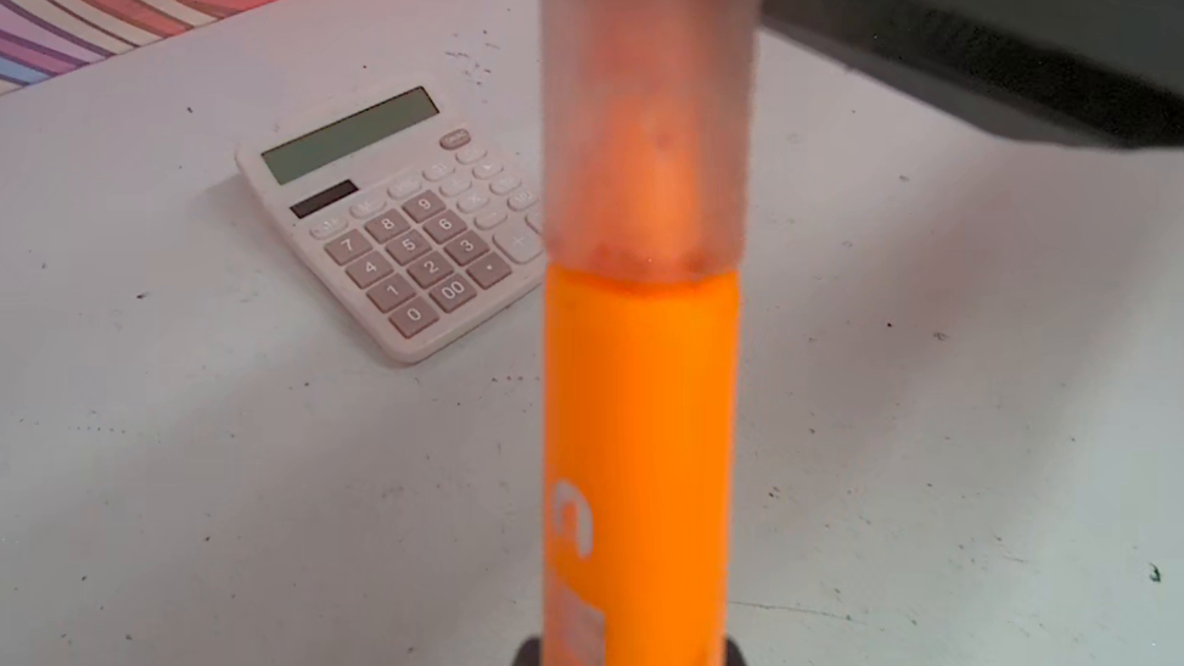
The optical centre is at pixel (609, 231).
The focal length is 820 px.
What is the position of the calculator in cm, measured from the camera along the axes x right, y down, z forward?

-10.7, -1.0, 40.6

